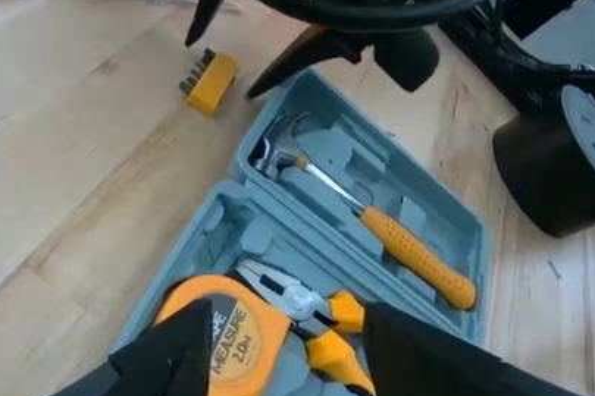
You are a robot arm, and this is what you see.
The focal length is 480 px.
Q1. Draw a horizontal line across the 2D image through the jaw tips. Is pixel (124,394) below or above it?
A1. below

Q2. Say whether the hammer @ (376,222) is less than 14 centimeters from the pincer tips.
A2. no

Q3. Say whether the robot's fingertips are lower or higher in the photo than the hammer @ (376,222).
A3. lower

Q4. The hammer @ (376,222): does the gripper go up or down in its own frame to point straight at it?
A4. down

